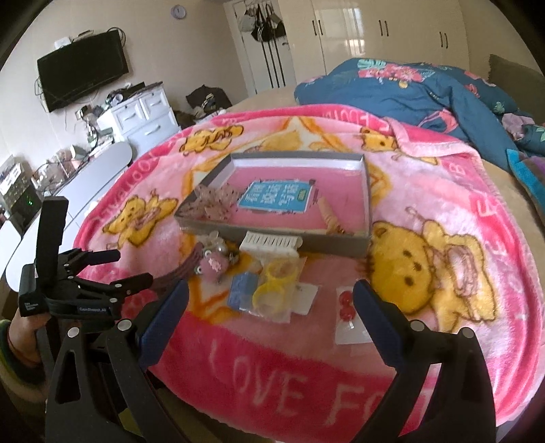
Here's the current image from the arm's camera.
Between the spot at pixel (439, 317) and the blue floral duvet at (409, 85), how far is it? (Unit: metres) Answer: 0.607 metres
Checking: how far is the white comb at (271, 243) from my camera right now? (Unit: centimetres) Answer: 25.5 centimetres
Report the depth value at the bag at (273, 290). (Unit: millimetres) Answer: 215 millimetres
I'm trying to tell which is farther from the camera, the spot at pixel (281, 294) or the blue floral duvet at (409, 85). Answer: the blue floral duvet at (409, 85)
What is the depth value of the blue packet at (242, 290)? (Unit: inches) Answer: 8.8 inches
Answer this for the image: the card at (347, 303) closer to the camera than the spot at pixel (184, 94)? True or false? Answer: true
